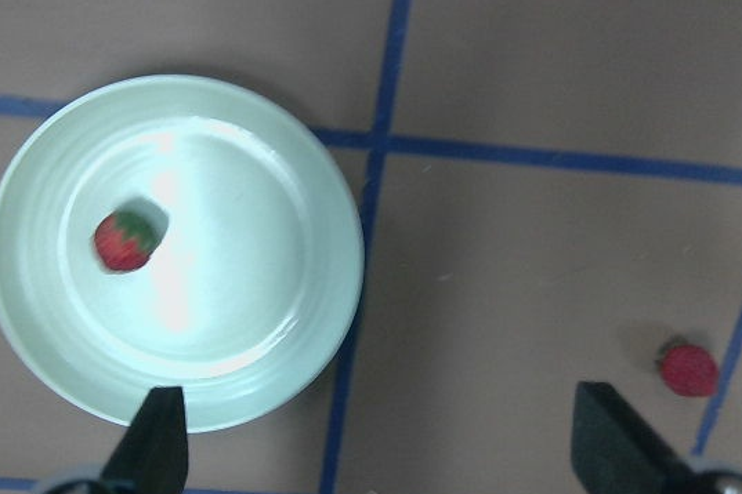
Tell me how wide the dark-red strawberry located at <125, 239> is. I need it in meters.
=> 0.030 m
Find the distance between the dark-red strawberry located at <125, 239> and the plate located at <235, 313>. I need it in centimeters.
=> 7.8 cm
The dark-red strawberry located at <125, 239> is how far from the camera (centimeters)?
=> 33.0 cm
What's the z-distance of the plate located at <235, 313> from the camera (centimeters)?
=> 37.2 cm
